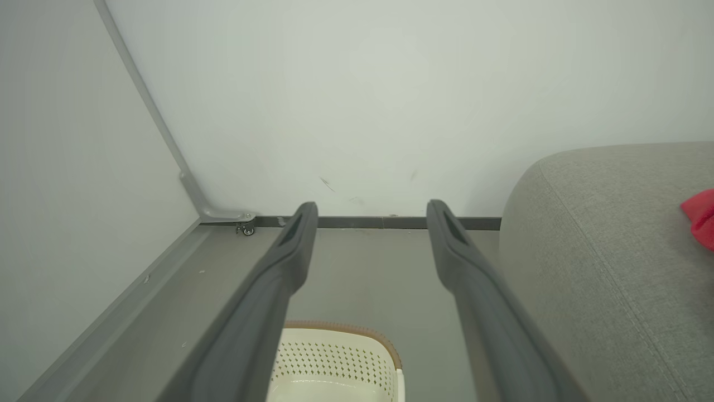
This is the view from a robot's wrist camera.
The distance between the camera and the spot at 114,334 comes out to 0.758 m.
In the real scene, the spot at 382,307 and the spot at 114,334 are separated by 0.759 m, point to point.
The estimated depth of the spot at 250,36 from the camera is 0.684 m.
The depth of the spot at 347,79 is 0.690 m.
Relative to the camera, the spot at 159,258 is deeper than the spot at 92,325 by 0.199 m.
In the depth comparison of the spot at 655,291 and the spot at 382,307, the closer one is the spot at 655,291.
